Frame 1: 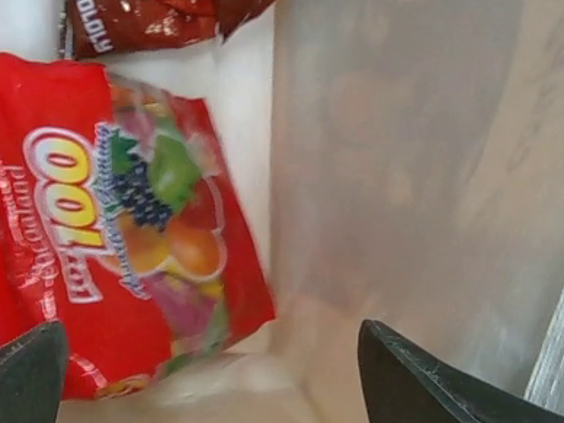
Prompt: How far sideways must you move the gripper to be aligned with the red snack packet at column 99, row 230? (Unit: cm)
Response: Left 4.5 centimetres

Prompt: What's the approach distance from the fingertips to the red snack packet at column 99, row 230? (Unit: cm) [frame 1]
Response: 7.2 centimetres

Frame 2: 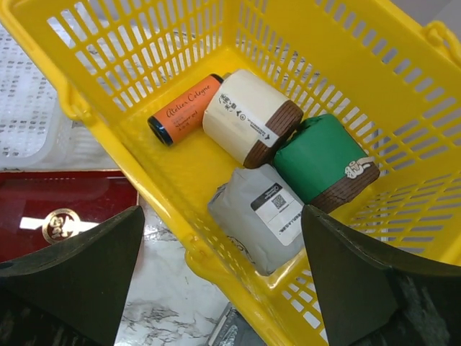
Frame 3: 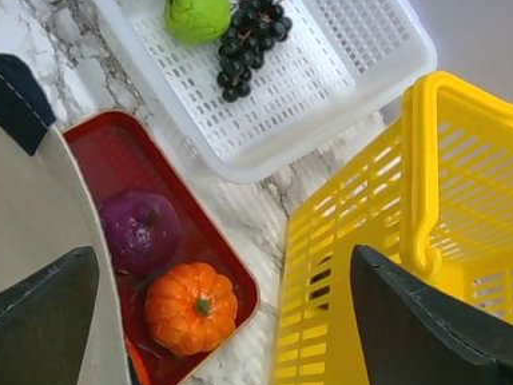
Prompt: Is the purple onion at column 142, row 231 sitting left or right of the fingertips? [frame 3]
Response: Left

